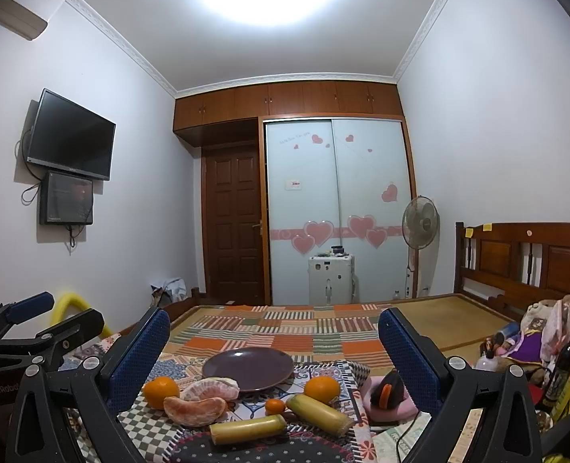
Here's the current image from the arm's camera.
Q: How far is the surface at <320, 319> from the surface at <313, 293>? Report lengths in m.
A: About 0.718 metres.
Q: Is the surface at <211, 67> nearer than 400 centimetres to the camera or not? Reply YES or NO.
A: YES.
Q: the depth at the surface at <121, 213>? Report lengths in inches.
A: About 63.8 inches.
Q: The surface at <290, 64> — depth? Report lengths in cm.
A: About 213.3 centimetres.
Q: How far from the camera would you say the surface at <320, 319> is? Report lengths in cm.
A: About 129.4 centimetres.
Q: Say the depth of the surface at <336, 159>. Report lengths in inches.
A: About 92.1 inches.
